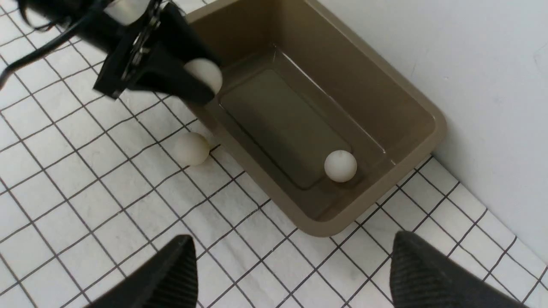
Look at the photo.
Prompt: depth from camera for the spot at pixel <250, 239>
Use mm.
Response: 441 millimetres.

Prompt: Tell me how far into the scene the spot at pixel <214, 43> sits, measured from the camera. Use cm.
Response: 50.4 centimetres.

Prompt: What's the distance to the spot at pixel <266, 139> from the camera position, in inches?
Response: 19.9 inches.

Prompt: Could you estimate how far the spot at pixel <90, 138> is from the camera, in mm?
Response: 466 millimetres.

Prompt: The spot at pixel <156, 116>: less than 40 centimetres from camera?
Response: No.

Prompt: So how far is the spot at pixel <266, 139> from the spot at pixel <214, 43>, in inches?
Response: 5.6 inches.

